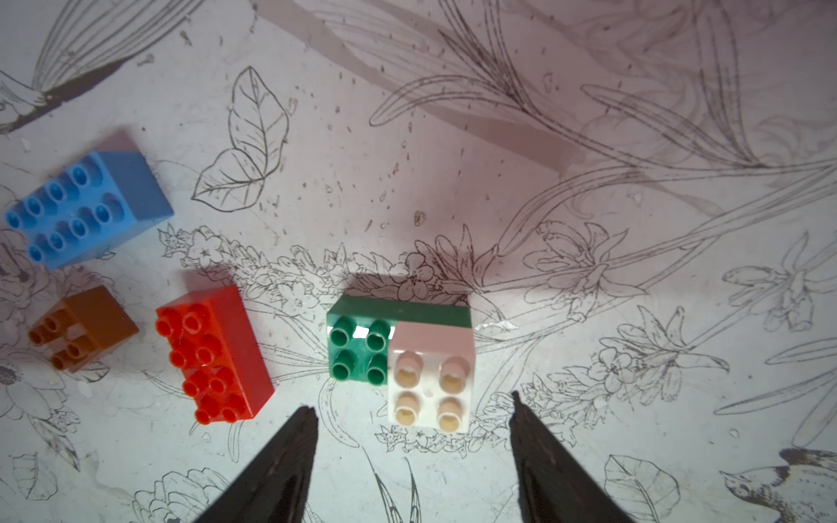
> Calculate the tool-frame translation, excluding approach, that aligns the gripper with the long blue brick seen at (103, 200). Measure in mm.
To center the long blue brick seen at (103, 200) on the tool axis, the gripper moves 136 mm left and 50 mm up.
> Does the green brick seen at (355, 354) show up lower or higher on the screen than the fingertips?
The green brick seen at (355, 354) is higher in the shot.
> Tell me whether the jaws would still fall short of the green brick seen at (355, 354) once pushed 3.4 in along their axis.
No.
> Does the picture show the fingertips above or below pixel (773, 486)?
The fingertips appear above pixel (773, 486) in the picture.
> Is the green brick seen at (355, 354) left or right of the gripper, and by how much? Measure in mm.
26 mm left to line up with the green brick seen at (355, 354).
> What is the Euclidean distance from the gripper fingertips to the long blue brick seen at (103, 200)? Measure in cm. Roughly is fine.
Close to 16 cm.
